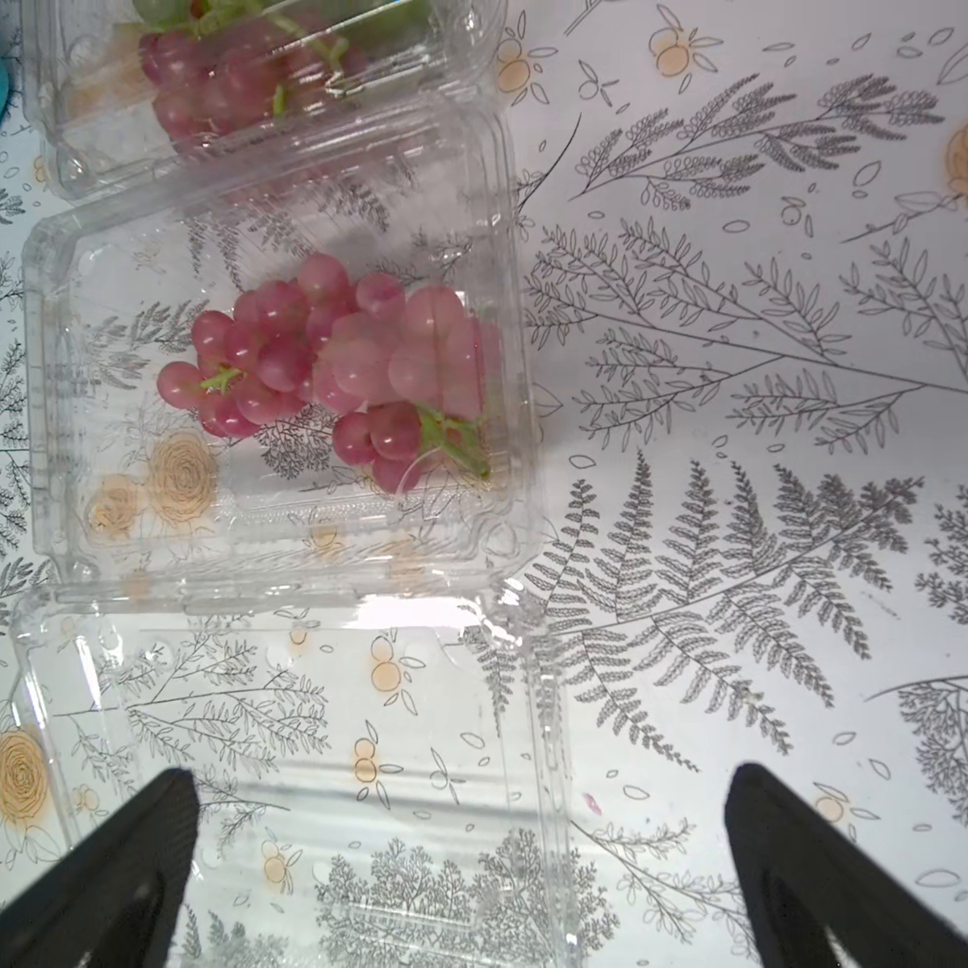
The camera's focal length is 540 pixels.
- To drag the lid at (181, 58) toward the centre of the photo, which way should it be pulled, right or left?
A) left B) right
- B
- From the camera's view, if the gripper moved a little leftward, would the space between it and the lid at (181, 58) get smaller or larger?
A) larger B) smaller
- B
